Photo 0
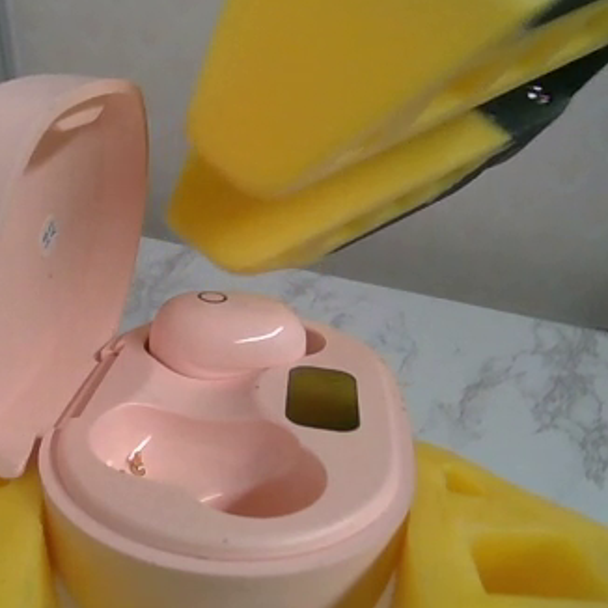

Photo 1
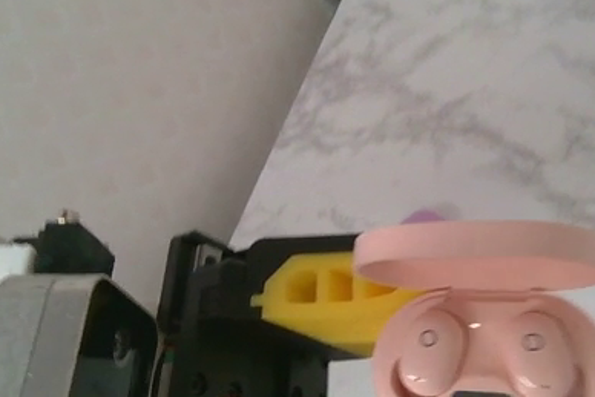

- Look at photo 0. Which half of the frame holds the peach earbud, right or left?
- left
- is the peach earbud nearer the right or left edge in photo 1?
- right
